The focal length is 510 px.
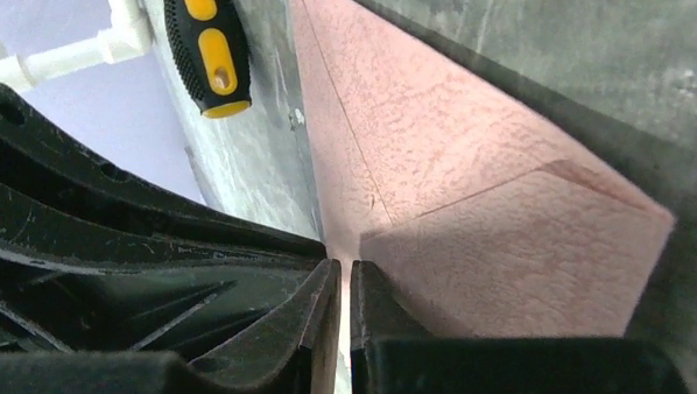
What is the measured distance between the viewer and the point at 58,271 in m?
0.14

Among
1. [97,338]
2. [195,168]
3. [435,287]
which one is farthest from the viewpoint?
[195,168]

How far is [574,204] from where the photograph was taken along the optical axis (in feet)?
0.20

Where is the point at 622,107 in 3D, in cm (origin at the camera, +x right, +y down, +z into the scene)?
(2.8, -0.9, 5.0)

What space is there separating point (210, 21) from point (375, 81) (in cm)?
10.0

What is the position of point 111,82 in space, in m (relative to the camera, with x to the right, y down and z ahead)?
(-0.290, -0.140, 0.631)

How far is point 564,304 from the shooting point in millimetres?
70

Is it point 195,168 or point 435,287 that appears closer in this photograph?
point 435,287

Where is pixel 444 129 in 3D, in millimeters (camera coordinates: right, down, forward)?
(16, -11, 84)

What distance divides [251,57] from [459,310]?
0.13 m

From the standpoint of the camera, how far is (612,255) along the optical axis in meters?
0.06

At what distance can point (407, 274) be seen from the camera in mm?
122

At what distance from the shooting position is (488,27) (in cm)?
6.5

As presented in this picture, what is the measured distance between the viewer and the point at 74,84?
0.61 metres

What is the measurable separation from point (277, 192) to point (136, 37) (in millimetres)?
367

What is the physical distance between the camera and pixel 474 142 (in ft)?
0.25

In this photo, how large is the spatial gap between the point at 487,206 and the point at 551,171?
0.02 meters

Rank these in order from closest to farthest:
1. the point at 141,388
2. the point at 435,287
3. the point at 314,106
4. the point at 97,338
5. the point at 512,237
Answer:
the point at 141,388 → the point at 512,237 → the point at 435,287 → the point at 314,106 → the point at 97,338

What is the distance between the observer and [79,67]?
524 mm

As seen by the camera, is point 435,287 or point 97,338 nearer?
point 435,287

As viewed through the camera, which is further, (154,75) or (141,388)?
(154,75)

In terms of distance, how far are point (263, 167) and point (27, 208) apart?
12.3cm

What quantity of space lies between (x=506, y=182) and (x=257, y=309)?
0.430 ft
